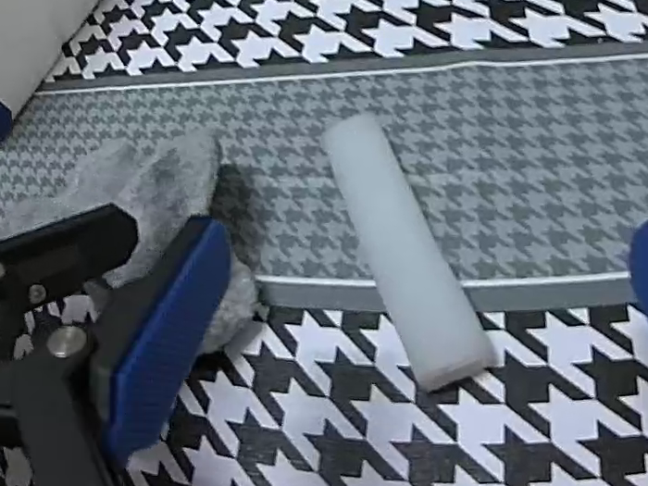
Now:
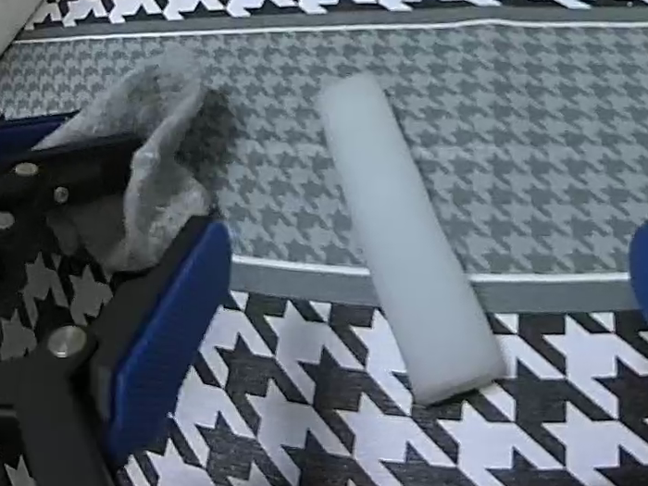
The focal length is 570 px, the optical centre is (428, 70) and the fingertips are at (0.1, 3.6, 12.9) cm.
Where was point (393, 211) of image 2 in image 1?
[393, 230]
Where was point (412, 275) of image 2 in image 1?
[411, 282]
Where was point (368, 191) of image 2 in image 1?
[371, 214]
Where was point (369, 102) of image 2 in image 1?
[370, 138]
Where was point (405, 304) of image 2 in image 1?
[405, 306]
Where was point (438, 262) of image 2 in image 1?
[433, 271]
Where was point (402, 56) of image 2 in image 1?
[396, 97]
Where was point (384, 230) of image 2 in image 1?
[386, 246]
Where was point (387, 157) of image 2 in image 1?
[387, 185]
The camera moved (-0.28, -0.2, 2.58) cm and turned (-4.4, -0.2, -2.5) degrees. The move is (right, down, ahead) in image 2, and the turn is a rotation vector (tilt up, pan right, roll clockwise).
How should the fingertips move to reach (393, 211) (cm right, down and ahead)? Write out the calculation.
Same point in image 1: (393, 230)
Lens distortion: too large to triangulate
Estimated depth ≈ 14.6 cm
Right of the camera = (x - centre x) · depth / focal length = (393 - 428) · 14.6 / 570 = -0.9 cm
Down from the camera = (y - centre y) · depth / focal length = (211 - 70) · 14.6 / 570 = 3.6 cm
Offset = (right, down, depth) - fingertips = (-0.9, 3.6, 14.6) - (0.1, 3.6, 12.9) = (-1.0, 0.0, 1.7) cm
Would closing now pinch that exact spot? no
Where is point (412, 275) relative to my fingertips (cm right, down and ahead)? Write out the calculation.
Same point in image 1: (411, 282)
Lens distortion: small
Without the rotation = (411, 282) rotated by (4.4, 0.2, 2.5) degrees = (405, 233)
Disparity in y = 233 - 275 = -42 px
Pixels from centre = 233 - 70 = 163 px
Depth = (focal length · move down - pixels from centre · move ahead) / disparity = (570 · (-0.2) - 163 · 2.58) / (-42) = (-114 - 420.54) / (-42) = -534.54 / (-42) = 12.7 cm
Right of the camera ≈ -0.4 cm
Down from the camera ≈ 4.8 cm
Offset = (right, down, depth) - fingertips = (-0.4, 4.8, 12.7) - (0.1, 3.6, 12.9) = (-0.5, 1.2, -0.2) cm
Would closing now pinch that exact spot? maybe
